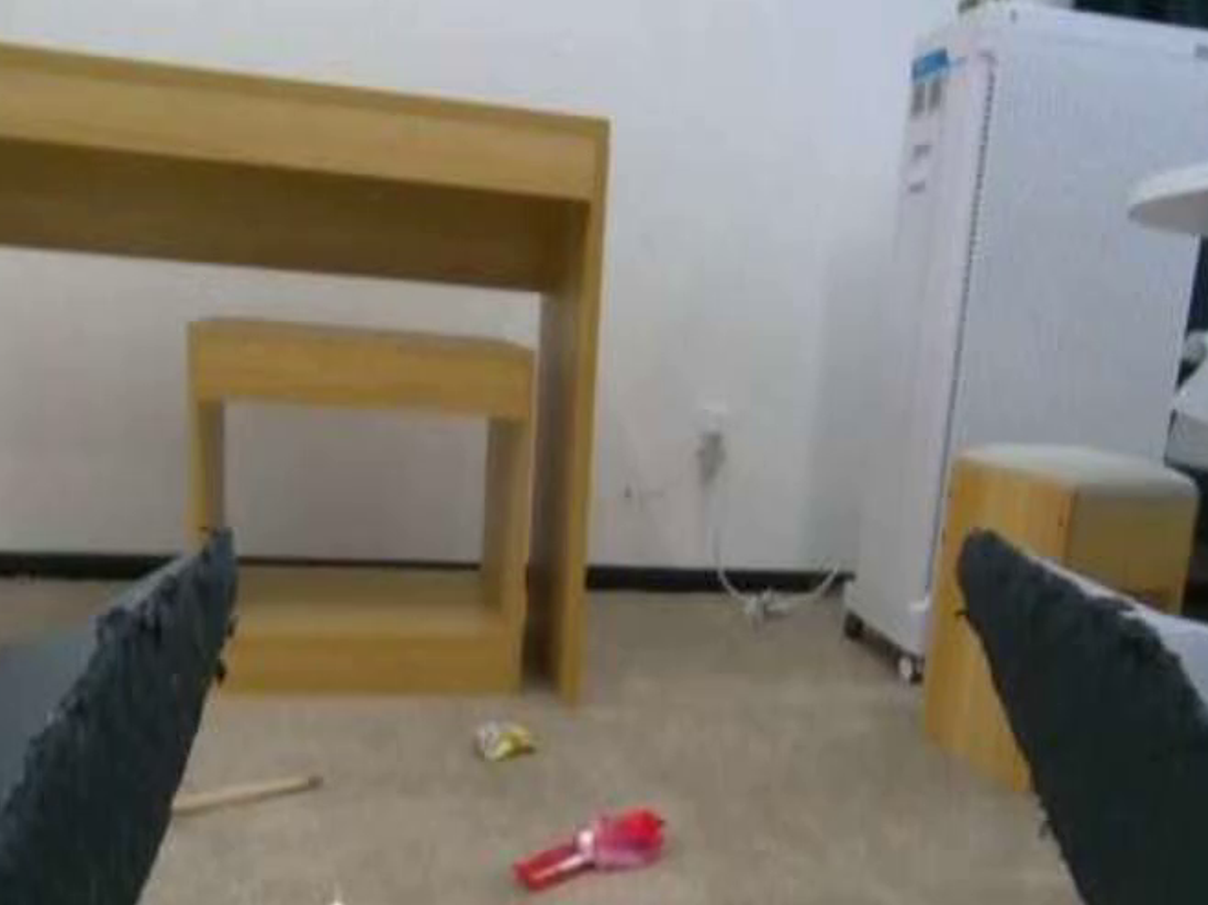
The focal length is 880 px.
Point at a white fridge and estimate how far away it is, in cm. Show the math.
Location: (1034, 329)
Edges: (886, 328), (1175, 372)
Span in pixels = sqrt((1175 - 886)^2 + (372 - 328)^2) = 292 px
Real span: about 59.8 cm
Depth = focal length * real span / span in pixels = 880 * 59.8 / 292 = 180.2 cm
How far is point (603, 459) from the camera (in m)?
2.271
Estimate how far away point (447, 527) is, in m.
2.185
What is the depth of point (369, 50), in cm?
201.1
